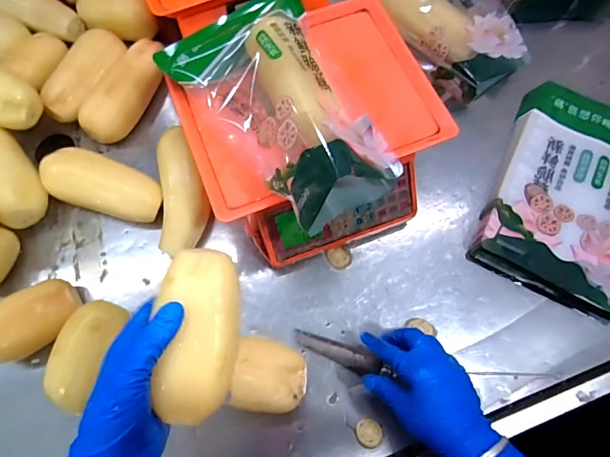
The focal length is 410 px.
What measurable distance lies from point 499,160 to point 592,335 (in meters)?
0.25

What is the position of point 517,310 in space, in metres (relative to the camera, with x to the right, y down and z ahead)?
(0.272, 0.104, 0.549)

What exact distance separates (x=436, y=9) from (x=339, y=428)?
0.58 meters

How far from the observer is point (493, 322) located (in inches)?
21.51

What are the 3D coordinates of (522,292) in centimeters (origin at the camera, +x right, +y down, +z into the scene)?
(28.3, 8.2, 55.7)

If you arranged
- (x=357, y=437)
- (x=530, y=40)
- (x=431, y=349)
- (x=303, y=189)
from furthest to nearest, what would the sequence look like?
(x=530, y=40), (x=357, y=437), (x=431, y=349), (x=303, y=189)

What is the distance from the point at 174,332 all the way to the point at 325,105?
0.836 feet

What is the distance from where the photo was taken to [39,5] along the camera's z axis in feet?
1.94

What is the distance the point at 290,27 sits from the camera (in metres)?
0.44

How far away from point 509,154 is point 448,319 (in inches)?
9.86

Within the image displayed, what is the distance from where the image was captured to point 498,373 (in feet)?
1.73

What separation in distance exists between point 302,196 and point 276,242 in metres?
0.14

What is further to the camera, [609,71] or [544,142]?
[609,71]

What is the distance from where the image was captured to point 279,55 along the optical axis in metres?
0.41

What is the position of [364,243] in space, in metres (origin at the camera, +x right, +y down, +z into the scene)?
(0.081, 0.019, 0.571)

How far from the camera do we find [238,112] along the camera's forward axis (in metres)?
0.47

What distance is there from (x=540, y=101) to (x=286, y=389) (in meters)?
0.53

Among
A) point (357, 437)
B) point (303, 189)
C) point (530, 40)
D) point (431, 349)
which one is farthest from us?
point (530, 40)

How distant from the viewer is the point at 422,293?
55.8 centimetres

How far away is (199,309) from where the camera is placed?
1.006 feet

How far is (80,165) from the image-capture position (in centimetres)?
52.0

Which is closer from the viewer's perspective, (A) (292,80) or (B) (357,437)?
(A) (292,80)

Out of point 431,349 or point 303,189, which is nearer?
point 303,189
